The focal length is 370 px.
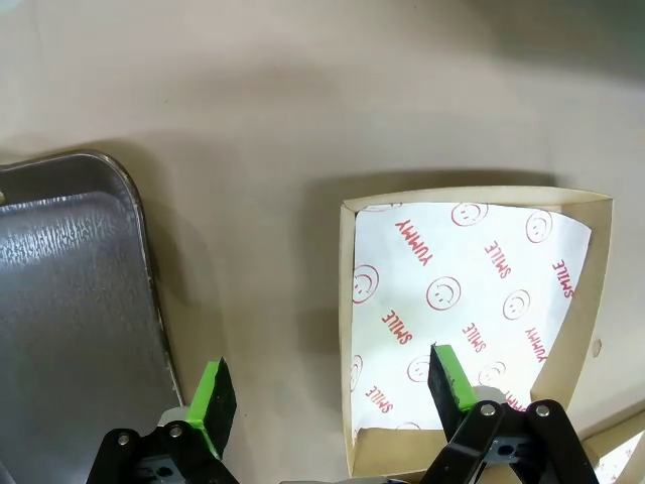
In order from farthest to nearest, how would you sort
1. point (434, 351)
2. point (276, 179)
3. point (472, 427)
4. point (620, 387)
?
point (620, 387) → point (276, 179) → point (434, 351) → point (472, 427)

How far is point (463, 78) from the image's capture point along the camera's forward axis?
0.144m

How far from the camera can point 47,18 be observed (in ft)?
0.410

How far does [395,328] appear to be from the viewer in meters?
0.173

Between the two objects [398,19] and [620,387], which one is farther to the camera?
[620,387]

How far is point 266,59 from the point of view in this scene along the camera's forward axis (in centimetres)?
14.0

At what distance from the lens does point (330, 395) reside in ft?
0.600

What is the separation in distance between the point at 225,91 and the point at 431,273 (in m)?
0.125

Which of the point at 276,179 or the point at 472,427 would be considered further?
the point at 276,179

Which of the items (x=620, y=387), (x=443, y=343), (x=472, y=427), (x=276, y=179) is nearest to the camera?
(x=472, y=427)

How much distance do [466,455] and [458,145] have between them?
0.126 m

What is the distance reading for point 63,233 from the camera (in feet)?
0.506

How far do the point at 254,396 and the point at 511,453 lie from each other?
135mm

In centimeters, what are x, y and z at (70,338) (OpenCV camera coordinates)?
(-14.3, 5.2, 16.8)

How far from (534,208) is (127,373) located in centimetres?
23.1

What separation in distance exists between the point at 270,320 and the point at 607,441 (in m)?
0.287

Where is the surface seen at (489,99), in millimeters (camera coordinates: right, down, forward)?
(77, -68, 147)

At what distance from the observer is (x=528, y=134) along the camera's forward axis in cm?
15.1

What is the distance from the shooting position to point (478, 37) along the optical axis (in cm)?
13.9

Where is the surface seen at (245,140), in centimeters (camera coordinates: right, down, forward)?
(-3.3, -4.5, 14.9)

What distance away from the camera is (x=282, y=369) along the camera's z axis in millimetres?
178

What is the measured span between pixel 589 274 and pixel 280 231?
0.516 feet

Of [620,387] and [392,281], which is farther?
[620,387]
